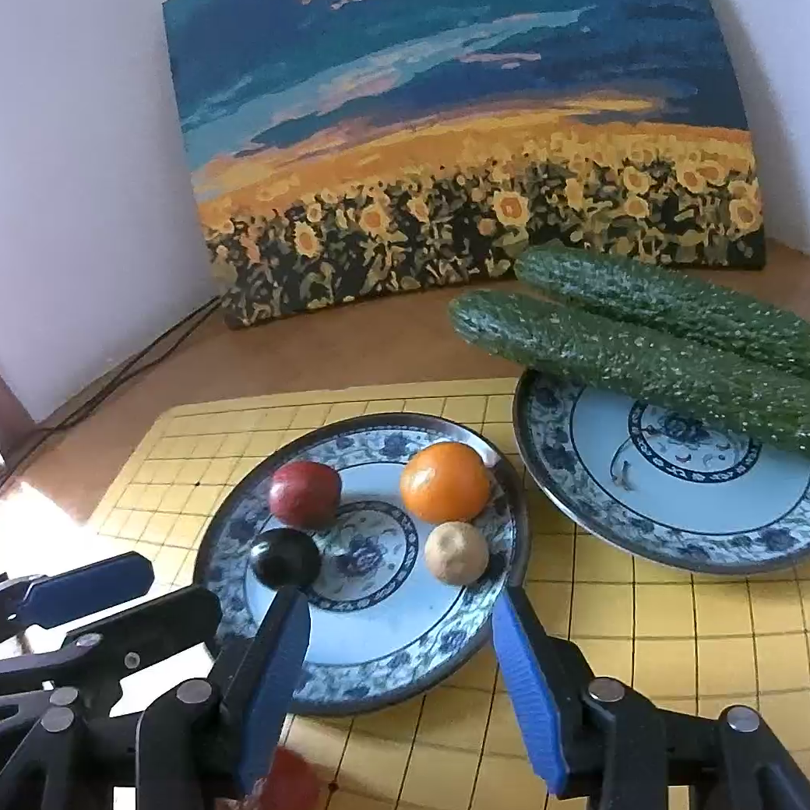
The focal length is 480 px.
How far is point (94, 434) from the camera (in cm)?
38.5
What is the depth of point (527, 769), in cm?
13.0
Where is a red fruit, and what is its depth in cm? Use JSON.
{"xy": [306, 492], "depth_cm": 20.0}
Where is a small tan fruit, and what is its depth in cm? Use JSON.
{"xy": [456, 551], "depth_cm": 16.6}
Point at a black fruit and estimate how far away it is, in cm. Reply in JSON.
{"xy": [284, 558], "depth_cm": 18.4}
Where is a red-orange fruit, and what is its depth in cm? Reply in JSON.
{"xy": [290, 790], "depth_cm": 12.0}
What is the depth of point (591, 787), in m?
0.06
